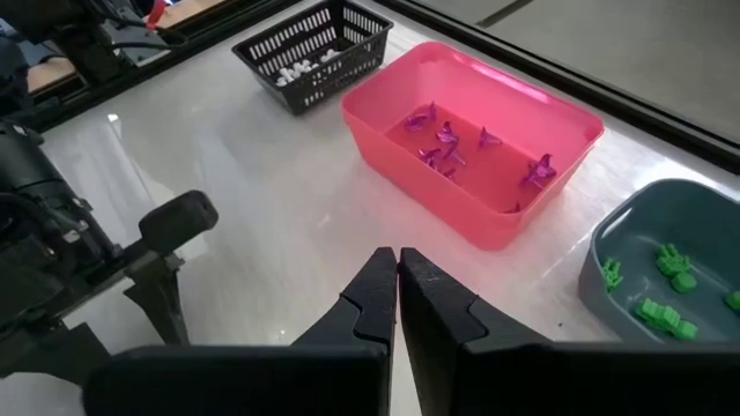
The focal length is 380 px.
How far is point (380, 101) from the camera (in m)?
0.361
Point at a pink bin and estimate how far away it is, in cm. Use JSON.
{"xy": [456, 84], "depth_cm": 36.9}
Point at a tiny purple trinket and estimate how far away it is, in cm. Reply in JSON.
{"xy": [489, 139], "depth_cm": 36.1}
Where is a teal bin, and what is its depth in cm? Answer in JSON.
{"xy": [679, 214], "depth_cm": 25.9}
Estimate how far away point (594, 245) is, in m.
0.229
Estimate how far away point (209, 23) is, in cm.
55.2
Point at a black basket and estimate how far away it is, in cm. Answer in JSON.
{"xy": [338, 27], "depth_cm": 48.3}
